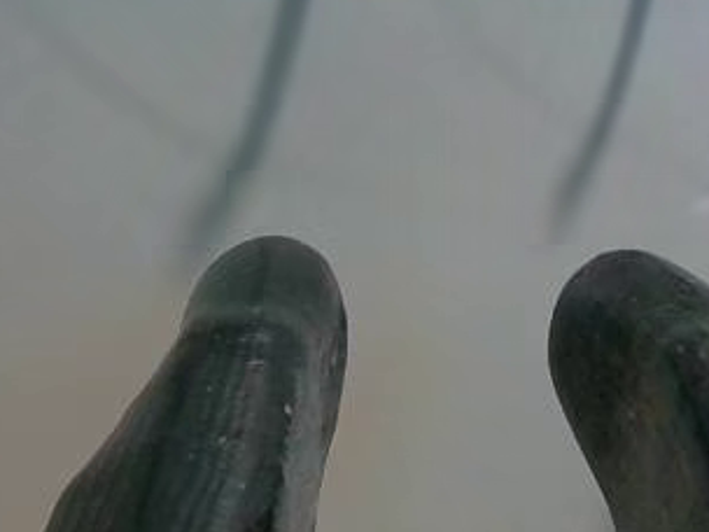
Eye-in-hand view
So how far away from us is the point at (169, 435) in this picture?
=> 0.068m
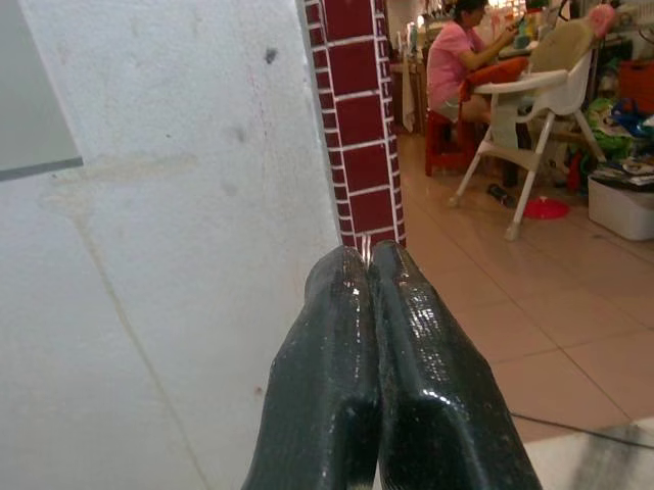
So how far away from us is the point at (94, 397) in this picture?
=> 0.579m
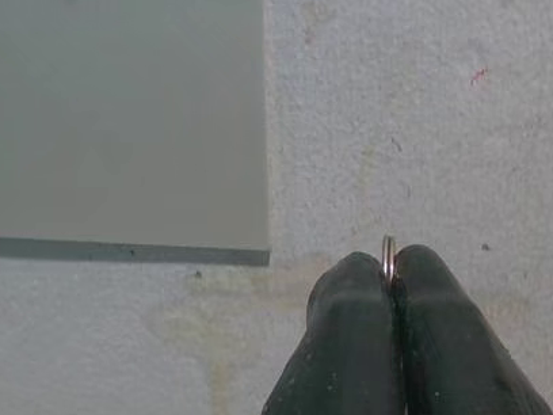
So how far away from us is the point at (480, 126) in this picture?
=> 0.207m
